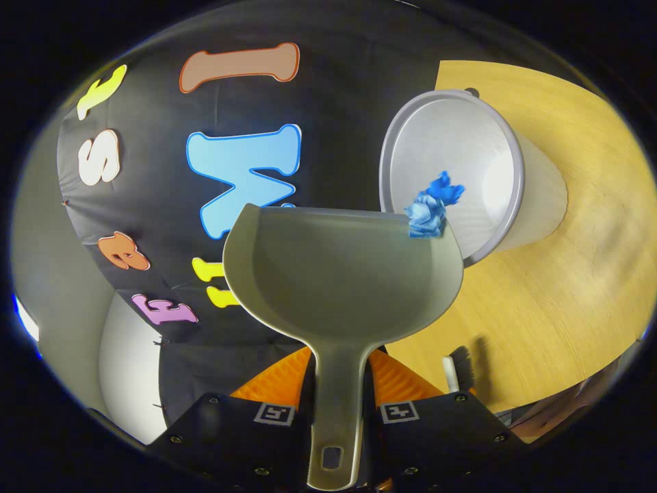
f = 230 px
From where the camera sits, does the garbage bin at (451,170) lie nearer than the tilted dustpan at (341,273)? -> No
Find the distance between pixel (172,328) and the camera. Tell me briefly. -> Pixel (172,328) sits 80.3 cm from the camera.
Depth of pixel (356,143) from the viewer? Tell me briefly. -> Pixel (356,143) is at a depth of 51.8 cm.
